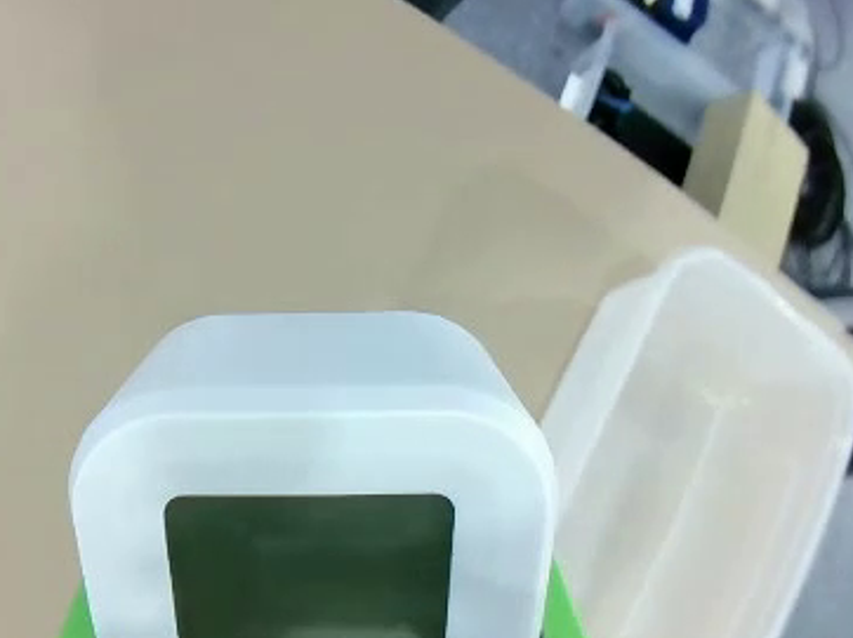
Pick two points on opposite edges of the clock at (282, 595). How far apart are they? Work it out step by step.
Real size ≈ 6.0 cm
Endpoints: (88, 600), (542, 590)
Size in pixels = √((542 − 88)² + (600 − 590)²) = 454 px
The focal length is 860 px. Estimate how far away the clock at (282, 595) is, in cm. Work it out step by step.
Depth = focal length × real size / size in pixels = 860 × 6.0 / 454 = 11.4 cm
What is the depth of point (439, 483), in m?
0.10
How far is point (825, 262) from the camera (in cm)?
176.9
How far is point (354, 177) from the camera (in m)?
0.54
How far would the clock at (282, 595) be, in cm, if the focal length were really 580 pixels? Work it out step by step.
Depth = focal length × real size / size in pixels = 580 × 6.0 / 454 = 7.7 cm
